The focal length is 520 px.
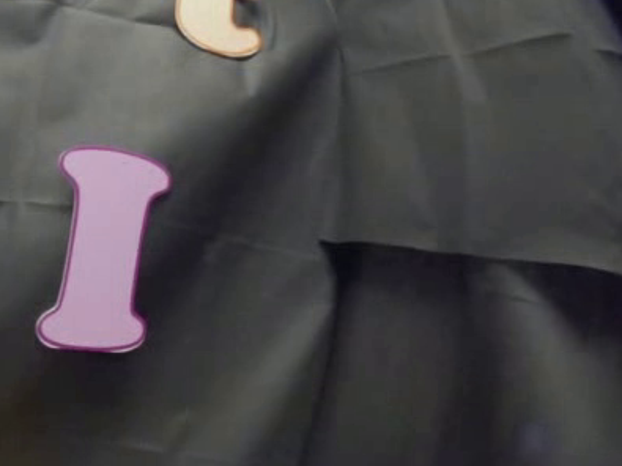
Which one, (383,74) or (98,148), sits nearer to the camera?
(98,148)

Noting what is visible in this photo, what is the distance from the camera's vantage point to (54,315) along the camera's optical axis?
64.8 cm

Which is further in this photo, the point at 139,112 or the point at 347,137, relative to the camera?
the point at 347,137

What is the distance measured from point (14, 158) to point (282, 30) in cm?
61.2

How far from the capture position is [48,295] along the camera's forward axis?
2.125 ft

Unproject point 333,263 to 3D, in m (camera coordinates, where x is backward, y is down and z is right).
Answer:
(-1.003, 0.063, 0.042)

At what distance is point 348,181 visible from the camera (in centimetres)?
100.9

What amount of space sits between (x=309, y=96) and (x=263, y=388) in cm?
63.8

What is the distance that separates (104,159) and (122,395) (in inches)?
16.16

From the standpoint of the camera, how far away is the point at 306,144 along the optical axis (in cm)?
101.5

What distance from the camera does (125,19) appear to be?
0.791 metres

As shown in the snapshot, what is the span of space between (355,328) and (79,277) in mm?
497

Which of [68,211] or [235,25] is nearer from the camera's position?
[68,211]

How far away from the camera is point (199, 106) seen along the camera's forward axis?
828mm

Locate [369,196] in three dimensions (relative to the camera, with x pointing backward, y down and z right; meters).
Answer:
(-0.971, -0.080, 0.112)

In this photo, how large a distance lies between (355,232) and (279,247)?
0.149m

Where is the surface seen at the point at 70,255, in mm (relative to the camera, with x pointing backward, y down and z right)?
(-674, 29, -335)

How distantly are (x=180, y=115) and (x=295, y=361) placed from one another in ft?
1.660

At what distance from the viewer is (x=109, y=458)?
2.243 feet

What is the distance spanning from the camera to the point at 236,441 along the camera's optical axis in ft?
2.681

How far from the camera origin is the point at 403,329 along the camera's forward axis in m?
0.874
